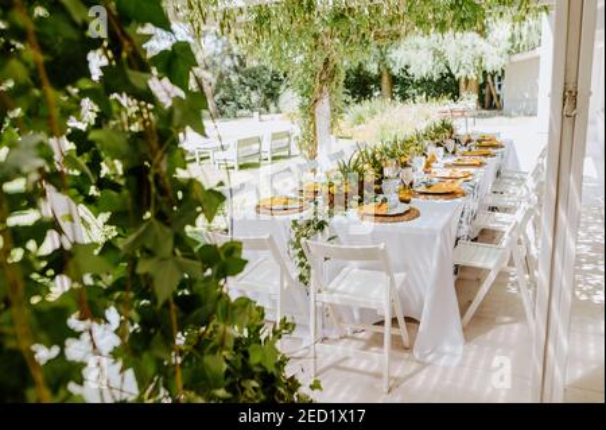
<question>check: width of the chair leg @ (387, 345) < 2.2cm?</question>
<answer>no</answer>
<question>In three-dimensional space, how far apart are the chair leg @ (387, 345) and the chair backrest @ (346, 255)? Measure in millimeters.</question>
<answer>around 534mm</answer>
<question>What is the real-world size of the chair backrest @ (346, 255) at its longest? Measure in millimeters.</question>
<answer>around 420mm</answer>
